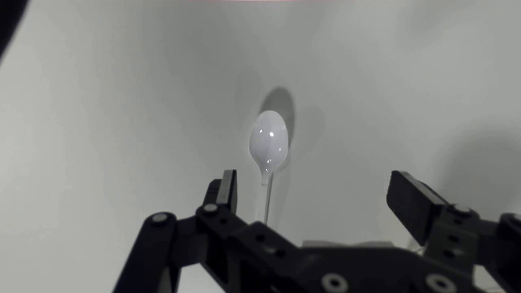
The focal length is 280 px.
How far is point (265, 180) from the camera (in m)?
0.263
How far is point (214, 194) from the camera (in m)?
0.129
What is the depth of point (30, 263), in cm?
29.9
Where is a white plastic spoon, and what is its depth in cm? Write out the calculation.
Location: (268, 140)
Opposite edges: (268, 110), (268, 208)
Span in pixels = 208 − 110 = 98 px
True span ≈ 9.3 cm
Depth = focal length × true span ÷ span in pixels = 280 × 9.3 ÷ 98 = 26.6 cm
